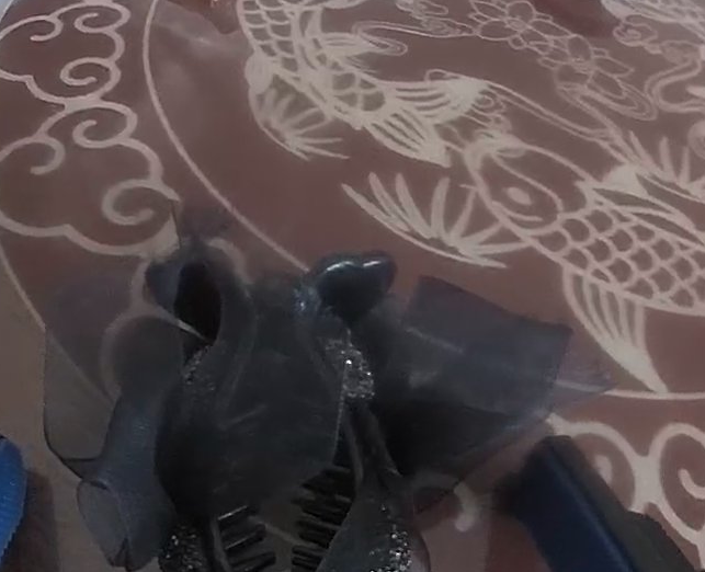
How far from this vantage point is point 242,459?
0.297ft

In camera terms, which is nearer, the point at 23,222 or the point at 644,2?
the point at 23,222

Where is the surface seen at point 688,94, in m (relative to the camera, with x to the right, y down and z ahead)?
(0.118, -0.064, 0.206)

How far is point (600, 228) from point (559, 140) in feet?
0.10

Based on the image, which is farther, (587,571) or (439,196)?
(439,196)

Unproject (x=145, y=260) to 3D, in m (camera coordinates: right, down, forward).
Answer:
(-0.046, -0.006, 0.146)

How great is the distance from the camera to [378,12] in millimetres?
212

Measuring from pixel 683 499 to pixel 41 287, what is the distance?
14.7 centimetres

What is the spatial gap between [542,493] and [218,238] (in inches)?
3.52

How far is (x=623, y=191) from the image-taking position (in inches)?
6.87

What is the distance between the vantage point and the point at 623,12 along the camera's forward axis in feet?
0.76

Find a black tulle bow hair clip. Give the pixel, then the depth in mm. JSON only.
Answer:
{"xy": [279, 437], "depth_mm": 91}

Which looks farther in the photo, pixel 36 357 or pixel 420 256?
pixel 420 256

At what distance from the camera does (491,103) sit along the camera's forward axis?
0.621 feet

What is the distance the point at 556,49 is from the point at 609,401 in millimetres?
126

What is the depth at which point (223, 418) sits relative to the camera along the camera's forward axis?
9.0cm

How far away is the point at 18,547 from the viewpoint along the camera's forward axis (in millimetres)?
107

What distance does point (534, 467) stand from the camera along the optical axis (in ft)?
0.38
